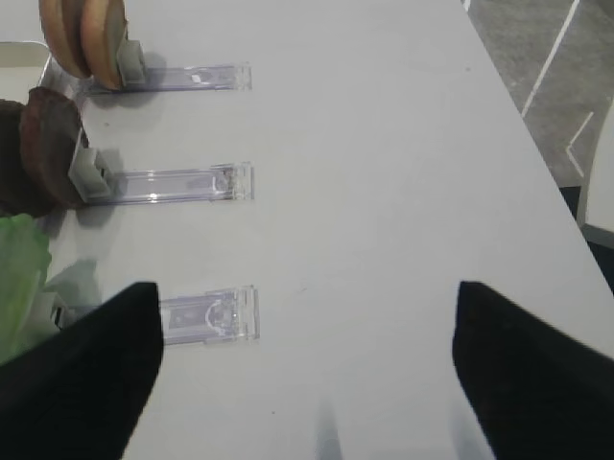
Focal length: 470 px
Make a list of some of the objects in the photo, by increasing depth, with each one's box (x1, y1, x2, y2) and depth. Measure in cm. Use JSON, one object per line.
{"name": "toy burger bun", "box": [20, 87, 84, 209], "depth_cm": 33.9}
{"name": "toy burger bun", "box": [0, 100, 54, 218], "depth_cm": 34.6}
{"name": "toy burger bun", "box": [39, 0, 91, 79], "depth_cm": 39.3}
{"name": "toy burger bun", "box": [81, 0, 128, 89], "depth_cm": 40.9}

